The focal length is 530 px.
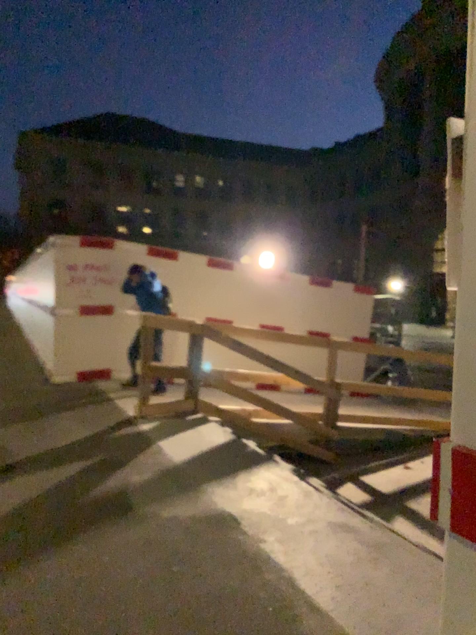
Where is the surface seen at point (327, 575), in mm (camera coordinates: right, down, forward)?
(425, 1246, 2510)

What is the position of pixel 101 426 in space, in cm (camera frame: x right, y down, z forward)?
(-125, 107, 493)

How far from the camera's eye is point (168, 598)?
2.33 metres

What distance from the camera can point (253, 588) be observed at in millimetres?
2402

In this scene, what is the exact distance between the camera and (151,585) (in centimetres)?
243

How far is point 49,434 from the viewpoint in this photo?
4668mm

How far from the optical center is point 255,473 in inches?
149

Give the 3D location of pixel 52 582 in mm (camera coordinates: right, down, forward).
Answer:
(-856, 1260, 2469)

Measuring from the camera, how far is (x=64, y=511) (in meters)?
3.22

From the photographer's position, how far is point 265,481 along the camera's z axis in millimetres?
3650

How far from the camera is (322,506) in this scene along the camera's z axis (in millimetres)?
3277

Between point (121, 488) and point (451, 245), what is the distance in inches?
124

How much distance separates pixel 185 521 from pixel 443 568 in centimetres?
239

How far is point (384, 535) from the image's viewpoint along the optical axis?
2893 mm
